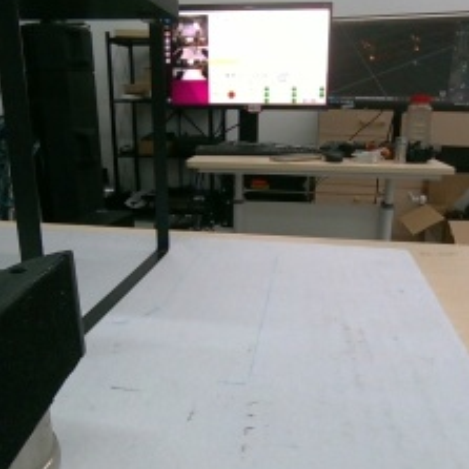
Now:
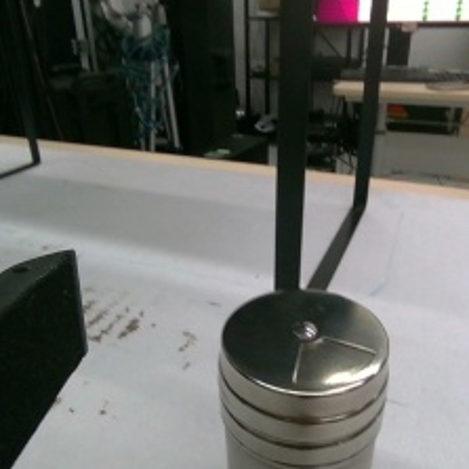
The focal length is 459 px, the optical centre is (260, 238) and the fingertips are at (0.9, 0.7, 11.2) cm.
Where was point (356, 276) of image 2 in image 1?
[137, 303]
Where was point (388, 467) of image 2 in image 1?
[106, 436]
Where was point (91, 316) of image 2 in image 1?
out of view
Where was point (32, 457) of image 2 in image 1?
out of view
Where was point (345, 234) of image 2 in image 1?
[141, 272]
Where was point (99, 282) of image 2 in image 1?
out of view
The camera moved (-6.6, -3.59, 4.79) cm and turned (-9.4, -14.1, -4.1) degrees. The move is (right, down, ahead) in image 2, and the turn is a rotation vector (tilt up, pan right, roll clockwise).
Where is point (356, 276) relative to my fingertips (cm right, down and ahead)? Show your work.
Same point in image 1: (137, 303)
Lens distortion: small
Without the rotation = (137, 303) rotated by (9.4, 14.1, 4.1) degrees = (252, 221)
Parallax in x = 252 - 356 = -104 px
Pixels from centre = 252 - 260 = -8 px
Depth = (focal length * move right - pixels from centre * move ahead) / parallax = (459 * (-6.6) - (-8) * 4.79) / (-104) = (-3029.4 - (-38.32)) / (-104) = -2991.08 / (-104) = 28.8 cm
Right of the camera = (x - centre x) * depth / focal length = (356 - 260) * 28.8 / 459 = 6.0 cm
Down from the camera = (y - centre y) * depth / focal length = (276 - 238) * 28.8 / 459 = 2.4 cm
From the fingertips = (right, down, depth) - fingertips = (6.0, 2.4, 28.8) - (0.9, 0.7, 11.2) = (5.1, 1.7, 17.6) cm
Between the fingers? no
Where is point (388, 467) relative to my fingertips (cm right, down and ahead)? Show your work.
Same point in image 1: (106, 436)
Lens distortion: small
Without the rotation = (106, 436) rotated by (9.4, 14.1, 4.1) degrees = (219, 338)
Parallax in x = 219 - 388 = -169 px
Pixels from centre = 219 - 260 = -41 px
Depth = (focal length * move right - pixels from centre * move ahead) / parallax = (459 * (-6.6) - (-41) * 4.79) / (-169) = (-3029.4 - (-196.39)) / (-169) = -2833.01 / (-169) = 16.8 cm
Right of the camera = (x - centre x) * depth / focal length = (388 - 260) * 16.8 / 459 = 4.7 cm
Down from the camera = (y - centre y) * depth / focal length = (467 - 238) * 16.8 / 459 = 8.4 cm
From the fingertips = (right, down, depth) - fingertips = (4.7, 8.4, 16.8) - (0.9, 0.7, 11.2) = (3.8, 7.7, 5.6) cm
Between the fingers? no
